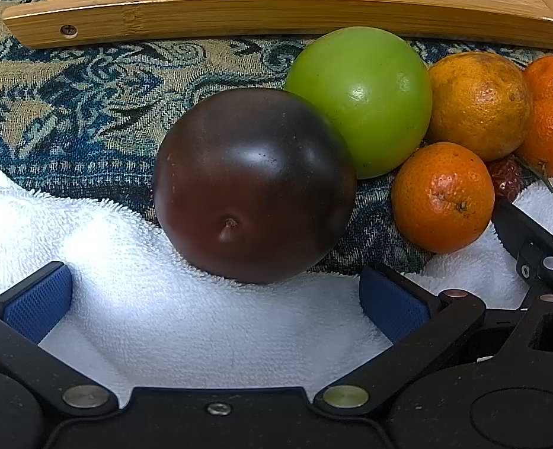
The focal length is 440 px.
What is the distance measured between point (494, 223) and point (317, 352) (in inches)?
3.59

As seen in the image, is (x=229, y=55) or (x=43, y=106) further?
(x=229, y=55)

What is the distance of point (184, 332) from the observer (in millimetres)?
139

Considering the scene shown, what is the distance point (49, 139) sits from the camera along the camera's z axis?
0.541ft

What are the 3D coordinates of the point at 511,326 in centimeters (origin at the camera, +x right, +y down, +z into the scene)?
(5.3, 2.4, 8.8)

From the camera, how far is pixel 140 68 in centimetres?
18.5

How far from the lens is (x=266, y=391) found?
6.7 centimetres

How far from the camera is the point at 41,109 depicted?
0.559ft

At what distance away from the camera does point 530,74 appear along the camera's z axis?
0.646 feet

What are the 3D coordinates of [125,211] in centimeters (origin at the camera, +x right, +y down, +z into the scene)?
(-5.4, -0.4, 15.4)

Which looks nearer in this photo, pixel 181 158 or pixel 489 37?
pixel 181 158

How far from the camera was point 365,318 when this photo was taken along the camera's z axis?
0.148 metres

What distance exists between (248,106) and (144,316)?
7.5 cm

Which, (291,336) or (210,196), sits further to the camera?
(291,336)

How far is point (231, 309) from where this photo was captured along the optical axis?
14.4cm

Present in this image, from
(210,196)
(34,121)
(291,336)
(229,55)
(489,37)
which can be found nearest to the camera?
(210,196)

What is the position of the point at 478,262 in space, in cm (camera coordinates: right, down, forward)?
(8.0, 1.7, 16.2)

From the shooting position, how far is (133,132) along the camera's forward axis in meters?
0.171

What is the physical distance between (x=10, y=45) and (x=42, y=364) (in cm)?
19.2

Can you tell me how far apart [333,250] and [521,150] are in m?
0.107

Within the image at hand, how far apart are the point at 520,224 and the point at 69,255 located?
17.0 cm

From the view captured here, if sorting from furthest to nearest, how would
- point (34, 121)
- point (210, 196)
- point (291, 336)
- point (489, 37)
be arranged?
1. point (489, 37)
2. point (34, 121)
3. point (291, 336)
4. point (210, 196)

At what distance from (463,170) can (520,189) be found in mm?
54
